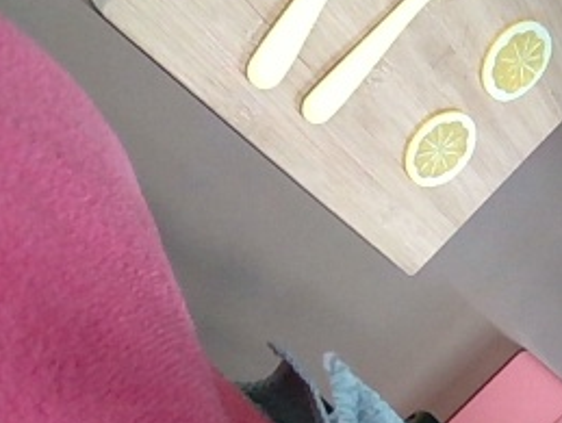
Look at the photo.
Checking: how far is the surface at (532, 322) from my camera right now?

around 0.828m

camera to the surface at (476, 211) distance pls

around 0.679m

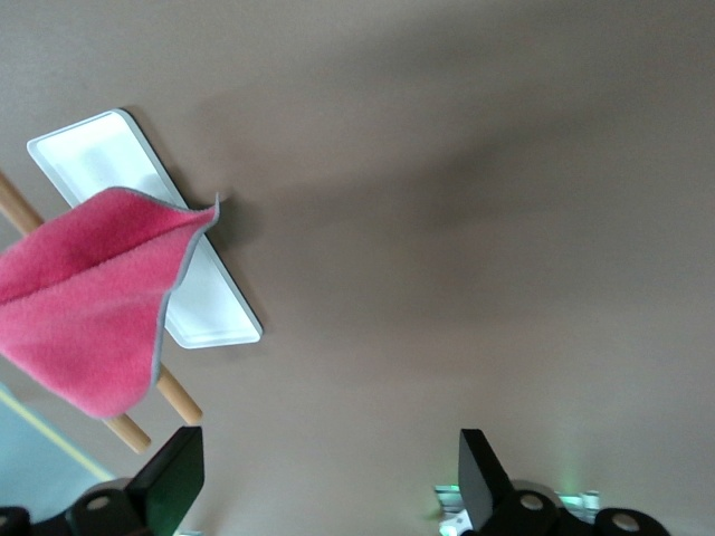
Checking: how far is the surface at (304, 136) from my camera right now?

around 0.307m

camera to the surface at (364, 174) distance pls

around 0.315m

